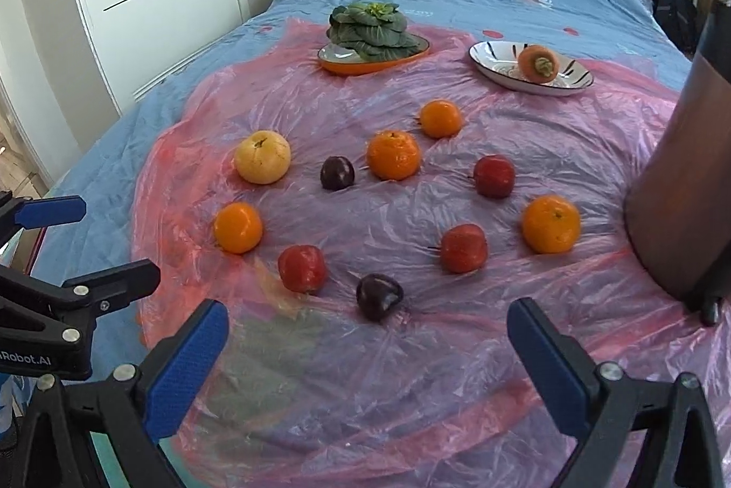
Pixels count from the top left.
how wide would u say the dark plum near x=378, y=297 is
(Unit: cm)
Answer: Approx. 2.7 centimetres.
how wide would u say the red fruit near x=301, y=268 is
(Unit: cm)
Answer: Approx. 3.2 centimetres.
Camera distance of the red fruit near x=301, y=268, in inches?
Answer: Approx. 8.1 inches.
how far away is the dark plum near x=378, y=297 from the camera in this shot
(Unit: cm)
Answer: Approx. 19.3 centimetres.
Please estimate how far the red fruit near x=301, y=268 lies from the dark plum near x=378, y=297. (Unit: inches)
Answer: Approx. 2.1 inches.
